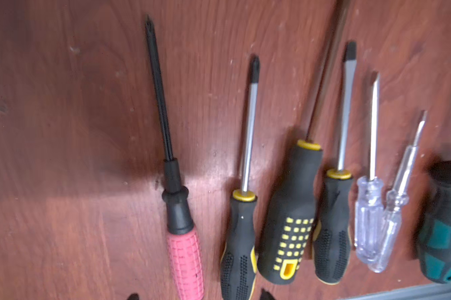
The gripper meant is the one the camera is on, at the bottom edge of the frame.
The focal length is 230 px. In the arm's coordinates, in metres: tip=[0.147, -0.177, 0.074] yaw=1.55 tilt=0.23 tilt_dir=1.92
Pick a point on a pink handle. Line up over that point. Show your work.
Pink handle: at (183, 244)
Going straight down, the gripper lands at: (186, 227)
Error right in the image: about -0.002 m
Error up in the image: about -0.009 m
Image right, in the arm's axes = (cos(yaw), sin(yaw)) = (cos(1.55), sin(1.55)) = (0.021, 1.000)
Image up, in the arm's axes = (-sin(yaw), cos(yaw)) = (-1.000, 0.021)
Move = error right * image right + error up * image up = -0.002 * (0.021, 1.000) + (-0.009) * (-1.000, 0.021) = (0.009, -0.002) m
Goal = tip + move = (0.147, -0.177) + (0.009, -0.002) = (0.156, -0.179) m
Length of the move = sqrt(0.009^2 + (-0.002)^2) = 0.009 m
Lined up to begin with (within 0.02 m)? 0.009 < 0.02, so yes
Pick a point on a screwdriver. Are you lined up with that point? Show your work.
Screwdriver: at (444, 241)
Going straight down, the gripper lands at: (186, 227)
Error right in the image: about 0.207 m
Error up in the image: about -0.036 m
Image right, in the arm's axes = (cos(yaw), sin(yaw)) = (cos(1.55), sin(1.55)) = (0.021, 1.000)
Image up, in the arm's axes = (-sin(yaw), cos(yaw)) = (-1.000, 0.021)
Move = error right * image right + error up * image up = 0.207 * (0.021, 1.000) + (-0.036) * (-1.000, 0.021) = (0.040, 0.206) m
Goal = tip + move = (0.147, -0.177) + (0.040, 0.206) = (0.187, 0.029) m
Length of the move = sqrt(0.040^2 + 0.206^2) = 0.210 m
Lined up (within 0.02 m)? 0.210 >= 0.02, so no
